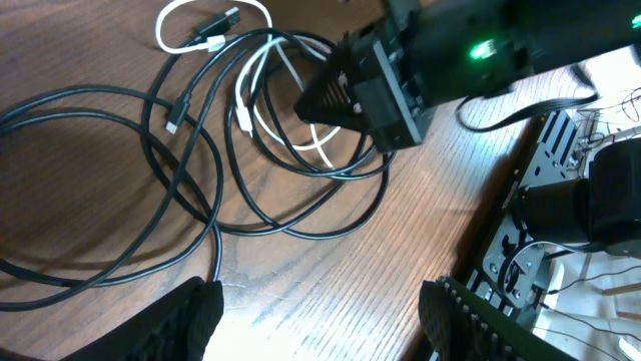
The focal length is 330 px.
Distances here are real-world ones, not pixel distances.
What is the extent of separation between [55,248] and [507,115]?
48.6 centimetres

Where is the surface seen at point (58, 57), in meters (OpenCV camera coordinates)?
(-0.179, -0.083, 0.218)

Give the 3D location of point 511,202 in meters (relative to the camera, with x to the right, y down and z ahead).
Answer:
(0.205, 0.023, 0.351)

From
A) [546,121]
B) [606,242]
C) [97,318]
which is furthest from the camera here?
[546,121]

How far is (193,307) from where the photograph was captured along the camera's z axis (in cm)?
8.5

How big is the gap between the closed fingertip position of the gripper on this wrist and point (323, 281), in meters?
0.178

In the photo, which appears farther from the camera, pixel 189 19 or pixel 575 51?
pixel 189 19

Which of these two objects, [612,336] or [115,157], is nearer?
[115,157]

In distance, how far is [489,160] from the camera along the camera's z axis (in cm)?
39.2

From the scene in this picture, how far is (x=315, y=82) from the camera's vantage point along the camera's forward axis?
8.75 inches

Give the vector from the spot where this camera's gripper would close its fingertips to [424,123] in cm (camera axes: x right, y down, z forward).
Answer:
(5.9, -6.6, 9.2)

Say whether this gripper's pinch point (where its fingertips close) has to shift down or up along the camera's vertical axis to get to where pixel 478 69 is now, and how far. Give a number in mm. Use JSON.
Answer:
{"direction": "up", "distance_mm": 88}

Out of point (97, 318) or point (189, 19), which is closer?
point (97, 318)

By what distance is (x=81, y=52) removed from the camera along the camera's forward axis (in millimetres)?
224

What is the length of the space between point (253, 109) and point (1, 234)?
0.578 feet

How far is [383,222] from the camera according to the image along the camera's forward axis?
0.305 meters

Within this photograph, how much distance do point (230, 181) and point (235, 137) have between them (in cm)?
3.6

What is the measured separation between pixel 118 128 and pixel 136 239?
78 mm

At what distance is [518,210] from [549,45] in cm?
24.8

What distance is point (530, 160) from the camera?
1.253ft

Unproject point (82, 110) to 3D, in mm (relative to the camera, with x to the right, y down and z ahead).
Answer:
(-160, -47, 214)

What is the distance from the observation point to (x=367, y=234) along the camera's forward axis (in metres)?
0.295

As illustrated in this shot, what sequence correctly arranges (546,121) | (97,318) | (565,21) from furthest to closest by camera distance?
(546,121) → (97,318) → (565,21)

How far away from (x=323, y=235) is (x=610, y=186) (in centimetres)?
24.3

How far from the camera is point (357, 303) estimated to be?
0.904 ft

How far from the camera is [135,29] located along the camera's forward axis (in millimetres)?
244

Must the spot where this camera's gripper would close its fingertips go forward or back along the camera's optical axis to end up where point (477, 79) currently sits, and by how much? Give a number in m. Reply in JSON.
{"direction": "forward", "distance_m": 0.068}
